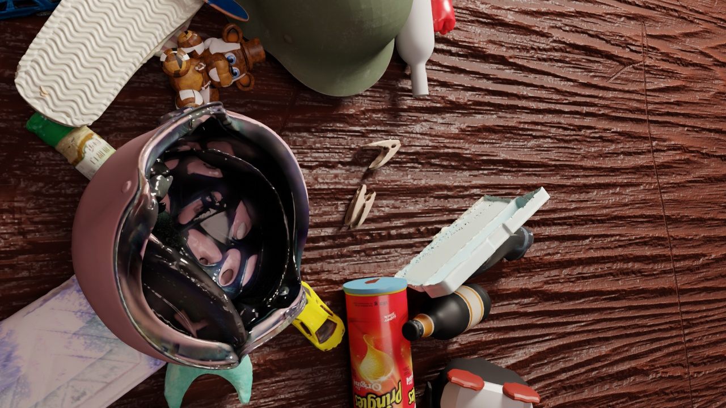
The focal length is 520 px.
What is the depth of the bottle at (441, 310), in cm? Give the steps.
Endpoints: (403, 335), (489, 297)
True size: about 12.2 cm
Size in the image = sqrt((489 - 403)^2 + (335 - 297)^2) = 94 px
Distance = focal length * true size / size in the image = 520 * 12.2 / 94 = 67.5 cm
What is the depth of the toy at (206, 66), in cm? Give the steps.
Endpoints: (165, 73), (260, 41)
True size: about 11.0 cm
Size in the image = sqrt((260 - 165)^2 + (73 - 41)^2) = 100 px
Distance = focal length * true size / size in the image = 520 * 11.0 / 100 = 57.2 cm
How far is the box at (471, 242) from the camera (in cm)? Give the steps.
Endpoints: (430, 297), (543, 187)
True size: about 20.8 cm
Size in the image = sqrt((543 - 430)^2 + (297 - 187)^2) = 158 px
Distance = focal length * true size / size in the image = 520 * 20.8 / 158 = 68.5 cm
